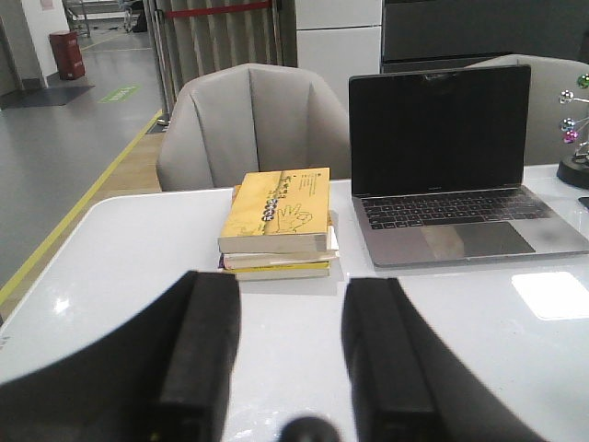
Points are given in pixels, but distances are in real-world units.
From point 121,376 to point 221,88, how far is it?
107.0cm

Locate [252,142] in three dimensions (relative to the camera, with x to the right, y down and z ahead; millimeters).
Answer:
(-107, -146, 1131)

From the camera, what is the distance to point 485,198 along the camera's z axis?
2.492 feet

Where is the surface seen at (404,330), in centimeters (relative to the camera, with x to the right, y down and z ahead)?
(2.2, 2.6, 9.1)

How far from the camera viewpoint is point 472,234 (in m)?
0.663

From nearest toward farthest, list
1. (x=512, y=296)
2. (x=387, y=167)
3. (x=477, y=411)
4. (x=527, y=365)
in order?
1. (x=477, y=411)
2. (x=527, y=365)
3. (x=512, y=296)
4. (x=387, y=167)

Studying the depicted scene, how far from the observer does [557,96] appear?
1008 mm

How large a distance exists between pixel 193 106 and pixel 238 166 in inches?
6.99

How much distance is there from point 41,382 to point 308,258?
1.791 ft

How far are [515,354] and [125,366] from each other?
19.39 inches

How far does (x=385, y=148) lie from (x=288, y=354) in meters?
0.411

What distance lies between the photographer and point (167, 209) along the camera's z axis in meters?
0.816

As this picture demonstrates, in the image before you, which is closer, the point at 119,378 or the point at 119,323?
the point at 119,378

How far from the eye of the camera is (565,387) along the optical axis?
1.423 ft

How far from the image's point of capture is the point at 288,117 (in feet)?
3.651

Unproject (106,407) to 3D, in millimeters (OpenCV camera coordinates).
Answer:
(-26, 28, 63)

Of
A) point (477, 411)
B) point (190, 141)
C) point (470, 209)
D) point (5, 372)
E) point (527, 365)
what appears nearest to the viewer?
point (477, 411)

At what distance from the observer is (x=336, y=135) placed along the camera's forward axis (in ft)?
3.446

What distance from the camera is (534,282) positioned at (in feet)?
1.882

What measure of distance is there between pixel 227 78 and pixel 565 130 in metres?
0.722

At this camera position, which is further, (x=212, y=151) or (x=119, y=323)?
(x=212, y=151)

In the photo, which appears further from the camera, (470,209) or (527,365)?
(470,209)

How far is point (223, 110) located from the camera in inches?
43.05
